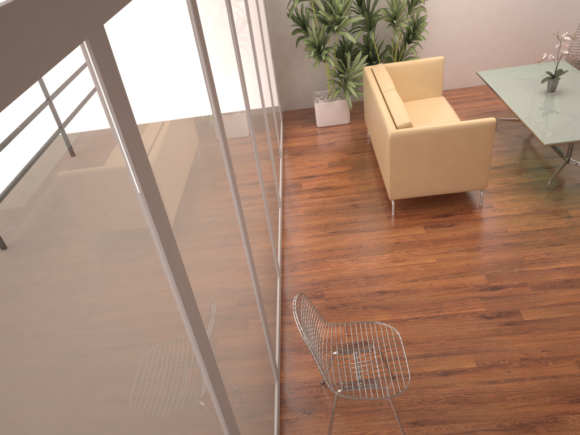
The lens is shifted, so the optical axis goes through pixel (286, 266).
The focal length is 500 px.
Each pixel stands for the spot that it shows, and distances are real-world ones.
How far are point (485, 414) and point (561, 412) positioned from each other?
1.34 ft

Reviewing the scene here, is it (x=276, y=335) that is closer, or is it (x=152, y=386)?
(x=152, y=386)

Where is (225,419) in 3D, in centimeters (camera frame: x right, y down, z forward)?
(-20, 50, 163)

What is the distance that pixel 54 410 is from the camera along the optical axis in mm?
683

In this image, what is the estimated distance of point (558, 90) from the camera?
191 inches

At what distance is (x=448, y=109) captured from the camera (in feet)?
17.0

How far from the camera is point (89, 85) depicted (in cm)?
90

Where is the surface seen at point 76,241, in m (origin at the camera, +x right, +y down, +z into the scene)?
(-0.33, -0.04, 0.79)

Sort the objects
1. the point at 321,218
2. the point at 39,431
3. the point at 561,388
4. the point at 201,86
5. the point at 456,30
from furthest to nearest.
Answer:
the point at 456,30 > the point at 321,218 > the point at 561,388 > the point at 201,86 > the point at 39,431

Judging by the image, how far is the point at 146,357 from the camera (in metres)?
1.03

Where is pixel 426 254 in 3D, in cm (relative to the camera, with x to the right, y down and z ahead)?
(114, -10, 406)

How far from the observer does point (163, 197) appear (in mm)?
1253

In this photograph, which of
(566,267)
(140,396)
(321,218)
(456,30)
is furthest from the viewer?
(456,30)

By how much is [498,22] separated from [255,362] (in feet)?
19.2

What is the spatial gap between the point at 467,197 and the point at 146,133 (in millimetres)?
3992

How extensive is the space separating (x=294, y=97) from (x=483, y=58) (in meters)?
2.49

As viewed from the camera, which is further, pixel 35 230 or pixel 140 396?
pixel 140 396

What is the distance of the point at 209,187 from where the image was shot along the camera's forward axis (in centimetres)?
179

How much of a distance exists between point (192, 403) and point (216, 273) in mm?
548

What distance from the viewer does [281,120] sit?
6.24 meters

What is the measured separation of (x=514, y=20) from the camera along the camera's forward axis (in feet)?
20.2

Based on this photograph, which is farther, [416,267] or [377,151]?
[377,151]

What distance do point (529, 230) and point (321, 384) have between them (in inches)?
89.6
